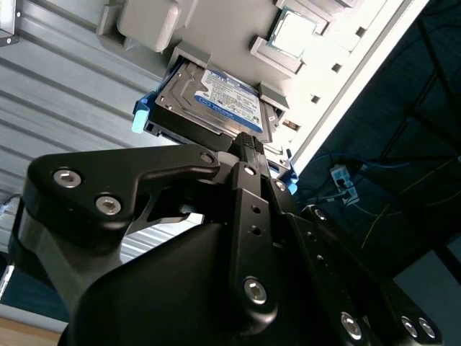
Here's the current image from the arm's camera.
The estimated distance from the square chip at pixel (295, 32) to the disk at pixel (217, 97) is 11.5 cm.
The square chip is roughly 3.7 cm across.
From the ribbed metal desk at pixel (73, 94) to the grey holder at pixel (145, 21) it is 22.1 cm.
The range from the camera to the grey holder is 16.0 cm.
